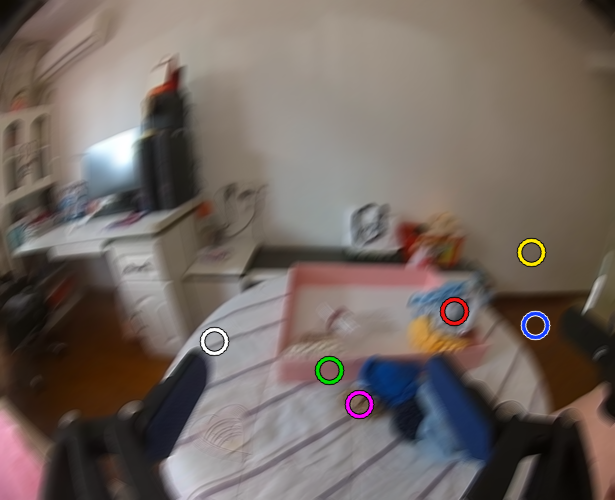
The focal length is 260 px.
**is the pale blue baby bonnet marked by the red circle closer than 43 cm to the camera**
Yes.

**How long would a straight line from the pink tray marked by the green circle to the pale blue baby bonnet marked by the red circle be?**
20.1 cm.

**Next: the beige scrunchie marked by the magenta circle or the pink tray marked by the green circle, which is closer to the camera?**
The beige scrunchie.

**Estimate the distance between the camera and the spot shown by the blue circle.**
145.8 cm.

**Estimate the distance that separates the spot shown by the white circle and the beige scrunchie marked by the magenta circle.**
25.4 cm.

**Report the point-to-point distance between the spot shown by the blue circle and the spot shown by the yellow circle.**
60.2 cm.

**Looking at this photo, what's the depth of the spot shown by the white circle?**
39.7 cm.

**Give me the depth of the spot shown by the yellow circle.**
158.0 cm.

